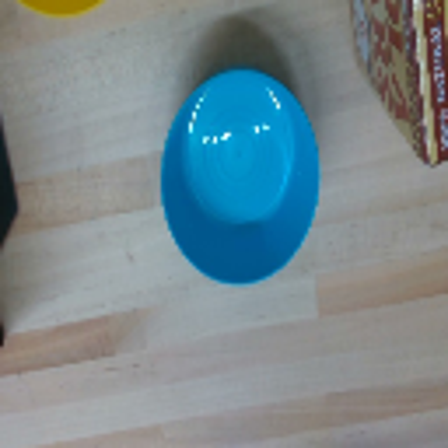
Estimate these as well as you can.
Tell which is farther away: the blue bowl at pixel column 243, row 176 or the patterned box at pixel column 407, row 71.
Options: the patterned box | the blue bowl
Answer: the blue bowl
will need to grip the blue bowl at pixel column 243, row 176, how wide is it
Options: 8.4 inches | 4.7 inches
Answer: 4.7 inches
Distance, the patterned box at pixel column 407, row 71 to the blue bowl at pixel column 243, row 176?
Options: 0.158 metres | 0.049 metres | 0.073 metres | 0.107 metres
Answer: 0.158 metres
